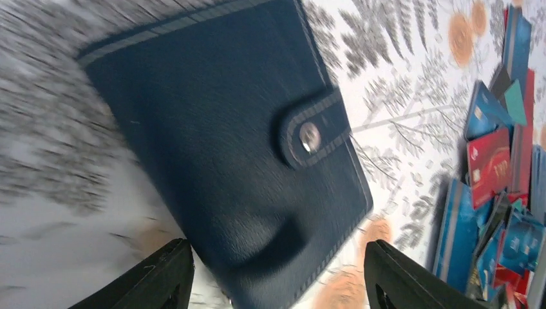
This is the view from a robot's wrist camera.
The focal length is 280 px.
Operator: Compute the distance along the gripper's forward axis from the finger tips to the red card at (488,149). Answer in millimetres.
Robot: 143
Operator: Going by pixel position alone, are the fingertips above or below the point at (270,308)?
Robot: above
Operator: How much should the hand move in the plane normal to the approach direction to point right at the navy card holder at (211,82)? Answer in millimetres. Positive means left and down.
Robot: [20, -56]
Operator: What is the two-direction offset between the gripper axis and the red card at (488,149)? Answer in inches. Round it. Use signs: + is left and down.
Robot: [-7, 1]
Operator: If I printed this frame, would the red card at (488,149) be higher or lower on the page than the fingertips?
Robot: higher
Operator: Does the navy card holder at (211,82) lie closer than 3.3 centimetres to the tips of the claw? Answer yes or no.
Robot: no
